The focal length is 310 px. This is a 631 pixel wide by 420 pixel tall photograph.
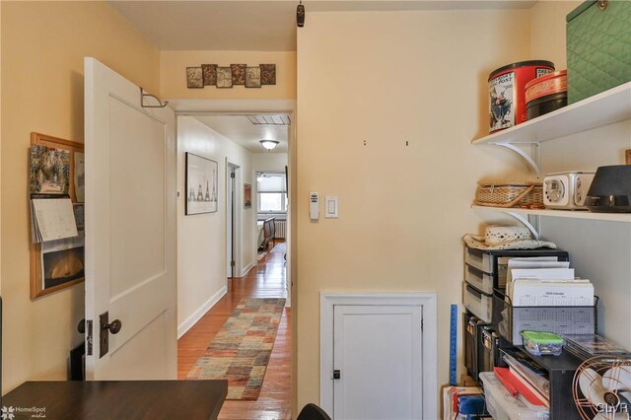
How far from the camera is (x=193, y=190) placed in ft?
11.0

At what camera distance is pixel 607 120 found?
111 cm

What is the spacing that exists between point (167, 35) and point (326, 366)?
2.07 m

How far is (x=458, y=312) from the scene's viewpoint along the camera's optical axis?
1.63 metres

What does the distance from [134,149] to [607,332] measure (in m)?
2.16

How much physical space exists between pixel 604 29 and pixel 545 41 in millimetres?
688

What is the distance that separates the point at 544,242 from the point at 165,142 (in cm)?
206

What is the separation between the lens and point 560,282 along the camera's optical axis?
1.17 meters

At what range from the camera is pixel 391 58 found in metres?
1.62

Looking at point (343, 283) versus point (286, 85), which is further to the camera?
point (286, 85)

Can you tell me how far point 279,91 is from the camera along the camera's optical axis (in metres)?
1.96

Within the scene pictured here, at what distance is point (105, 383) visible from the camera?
1101mm

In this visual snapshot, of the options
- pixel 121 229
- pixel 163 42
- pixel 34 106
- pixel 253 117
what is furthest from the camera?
pixel 253 117

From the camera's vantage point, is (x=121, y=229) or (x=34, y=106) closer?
(x=34, y=106)

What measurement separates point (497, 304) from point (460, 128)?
34.9 inches

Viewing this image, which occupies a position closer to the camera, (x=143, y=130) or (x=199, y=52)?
(x=143, y=130)

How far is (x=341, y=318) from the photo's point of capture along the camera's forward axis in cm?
163

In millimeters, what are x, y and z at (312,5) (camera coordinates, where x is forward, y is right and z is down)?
(1544, -17, -1027)

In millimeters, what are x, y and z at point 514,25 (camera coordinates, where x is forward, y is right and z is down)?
(1600, 1034, -962)

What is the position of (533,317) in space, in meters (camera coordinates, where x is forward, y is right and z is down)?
(1.16, 0.83, 0.41)

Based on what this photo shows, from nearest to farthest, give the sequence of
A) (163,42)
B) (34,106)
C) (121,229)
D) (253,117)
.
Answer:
(34,106) → (121,229) → (163,42) → (253,117)

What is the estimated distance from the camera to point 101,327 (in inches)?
48.4

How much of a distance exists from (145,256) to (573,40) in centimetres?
200
